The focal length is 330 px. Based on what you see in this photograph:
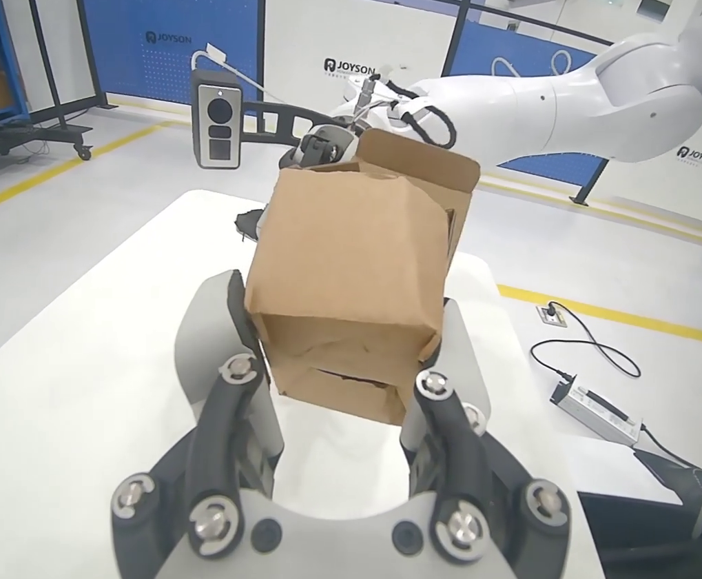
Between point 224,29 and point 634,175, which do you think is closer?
point 224,29

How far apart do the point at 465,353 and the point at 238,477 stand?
0.234 feet

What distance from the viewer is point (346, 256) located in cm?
10.8

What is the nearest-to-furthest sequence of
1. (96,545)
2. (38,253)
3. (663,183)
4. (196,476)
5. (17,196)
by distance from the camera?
(196,476)
(96,545)
(38,253)
(17,196)
(663,183)

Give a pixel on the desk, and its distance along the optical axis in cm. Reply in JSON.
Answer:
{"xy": [20, 416], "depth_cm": 25.3}

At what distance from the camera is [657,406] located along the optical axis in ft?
4.029

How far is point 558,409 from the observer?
1152 mm

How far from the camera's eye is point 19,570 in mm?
177

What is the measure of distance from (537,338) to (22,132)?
299.7 centimetres

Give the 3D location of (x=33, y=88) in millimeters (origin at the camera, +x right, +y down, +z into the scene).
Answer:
(-2316, -1479, 2189)

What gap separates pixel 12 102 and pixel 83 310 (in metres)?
2.941

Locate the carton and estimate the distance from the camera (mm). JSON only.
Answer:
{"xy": [352, 260], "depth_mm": 107}

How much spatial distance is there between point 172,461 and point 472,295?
53.6cm

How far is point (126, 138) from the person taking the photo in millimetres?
2370

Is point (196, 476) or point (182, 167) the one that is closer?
point (196, 476)

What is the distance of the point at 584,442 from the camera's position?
0.662 m

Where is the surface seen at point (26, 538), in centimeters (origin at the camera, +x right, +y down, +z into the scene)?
(-22.6, 17.3, 19.2)

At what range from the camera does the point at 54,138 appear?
1.890 m

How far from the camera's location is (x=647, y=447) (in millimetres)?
1065
